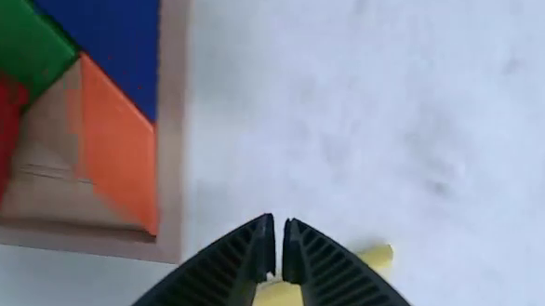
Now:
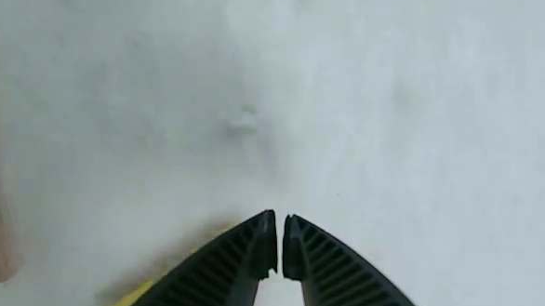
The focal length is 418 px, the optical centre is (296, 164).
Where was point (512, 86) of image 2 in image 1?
out of view
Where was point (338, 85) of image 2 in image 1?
[510, 145]
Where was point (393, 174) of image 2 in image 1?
[529, 217]
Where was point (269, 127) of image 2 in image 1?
[438, 169]
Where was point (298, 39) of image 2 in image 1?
[489, 104]
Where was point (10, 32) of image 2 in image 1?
[232, 60]
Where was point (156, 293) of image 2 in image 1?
on the gripper
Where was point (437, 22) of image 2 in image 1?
out of view
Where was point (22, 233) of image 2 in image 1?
[200, 219]
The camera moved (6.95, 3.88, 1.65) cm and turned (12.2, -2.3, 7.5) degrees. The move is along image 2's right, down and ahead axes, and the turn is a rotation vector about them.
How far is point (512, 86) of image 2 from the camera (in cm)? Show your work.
Match in image 1: out of view, so can't triangulate
Estimated depth: about 12.8 cm
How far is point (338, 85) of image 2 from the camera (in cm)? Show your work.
Match in image 1: (510, 145)
Lens distortion: small
With the camera's turn undone = (510, 145) rotated by (-12.2, 2.3, -7.5) degrees = (534, 205)
Shift in x = 534 - 338 = 196 px
Pixels from centre = 534 - 296 = 238 px
Depth = (focal length * move right - pixels from centre * move ahead) / shift = (418 * 6.95 - 238 * 1.65) / 196 = (2905.1 - 392.7) / 196 = 2512.4 / 196 = 12.8 cm
